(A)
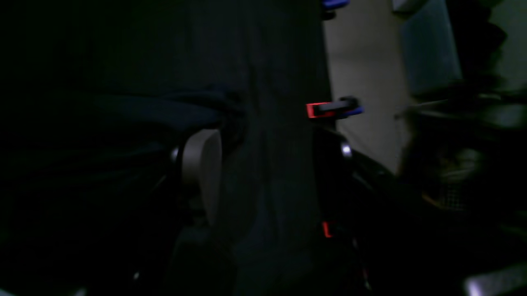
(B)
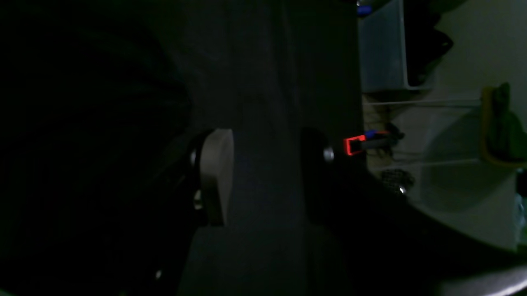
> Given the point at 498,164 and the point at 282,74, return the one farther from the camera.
the point at 498,164
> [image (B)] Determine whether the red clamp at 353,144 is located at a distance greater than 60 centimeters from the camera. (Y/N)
N
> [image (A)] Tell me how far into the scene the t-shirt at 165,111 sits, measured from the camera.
roughly 36.4 centimeters
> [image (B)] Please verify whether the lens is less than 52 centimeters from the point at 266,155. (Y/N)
Y
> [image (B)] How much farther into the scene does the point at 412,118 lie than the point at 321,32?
roughly 136.7 centimeters
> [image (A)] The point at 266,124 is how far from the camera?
roughly 42.0 centimeters
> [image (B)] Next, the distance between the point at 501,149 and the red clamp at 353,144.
roughly 109.8 centimeters
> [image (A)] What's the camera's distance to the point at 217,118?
roughly 39.0 centimeters
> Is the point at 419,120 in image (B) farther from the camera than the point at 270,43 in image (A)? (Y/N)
Y
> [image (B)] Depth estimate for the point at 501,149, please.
roughly 99.9 centimeters
